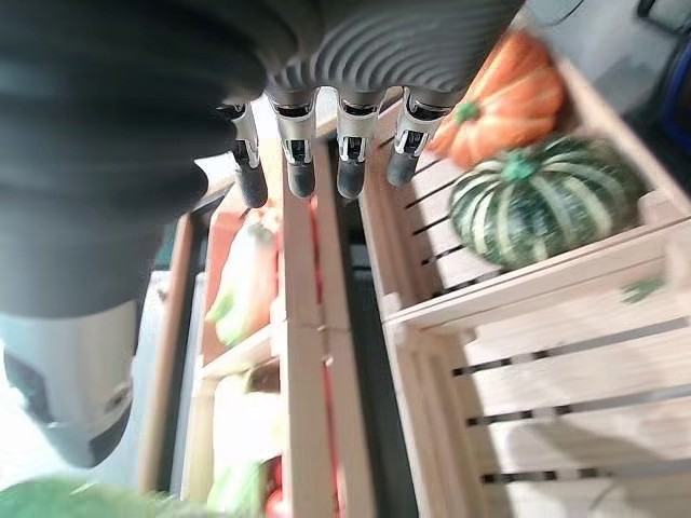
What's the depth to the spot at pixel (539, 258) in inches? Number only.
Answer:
16.9
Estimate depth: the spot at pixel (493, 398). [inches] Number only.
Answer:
21.1
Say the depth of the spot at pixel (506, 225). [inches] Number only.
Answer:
17.5
